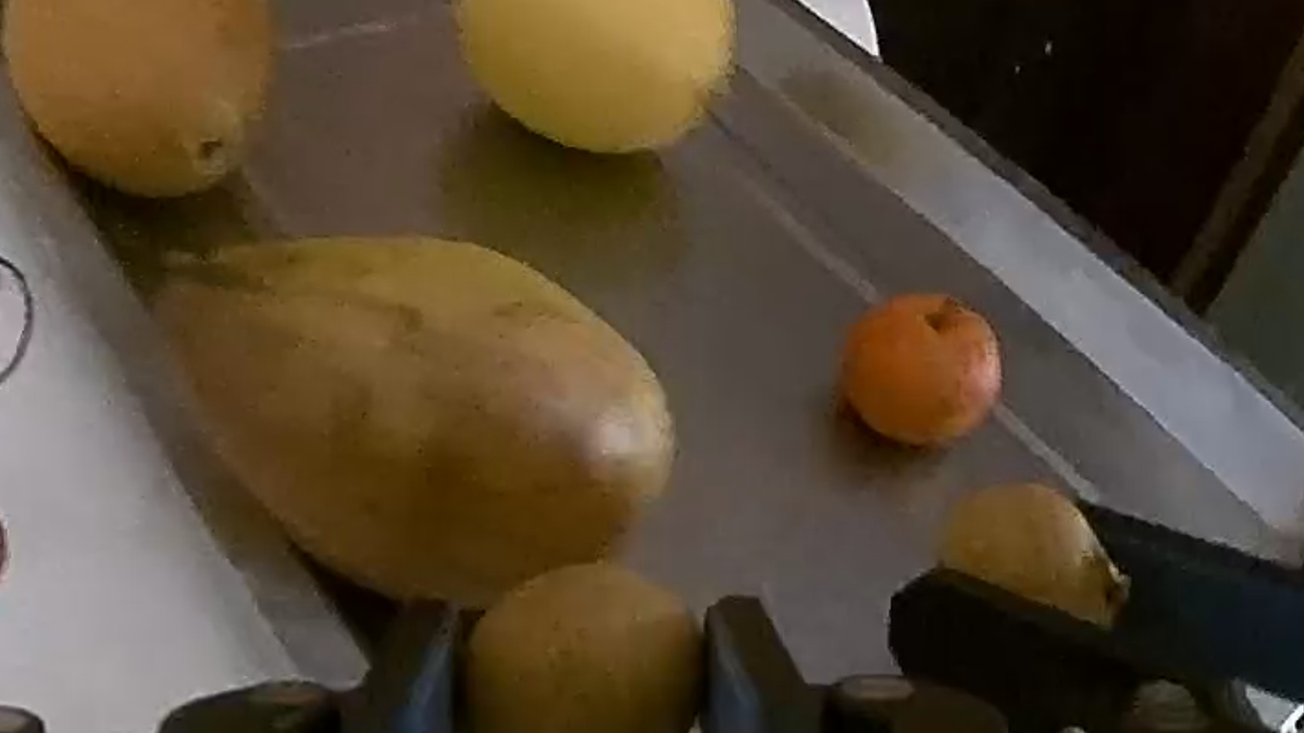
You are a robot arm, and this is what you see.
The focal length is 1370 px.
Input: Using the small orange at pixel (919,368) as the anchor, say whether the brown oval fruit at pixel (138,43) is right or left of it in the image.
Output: left
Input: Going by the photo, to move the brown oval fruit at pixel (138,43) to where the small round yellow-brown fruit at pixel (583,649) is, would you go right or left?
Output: right
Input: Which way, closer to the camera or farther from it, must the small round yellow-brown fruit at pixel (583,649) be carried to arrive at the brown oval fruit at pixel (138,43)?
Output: farther
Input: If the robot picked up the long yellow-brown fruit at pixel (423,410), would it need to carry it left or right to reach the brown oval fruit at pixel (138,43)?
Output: left
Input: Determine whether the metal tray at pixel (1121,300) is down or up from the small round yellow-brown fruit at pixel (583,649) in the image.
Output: up
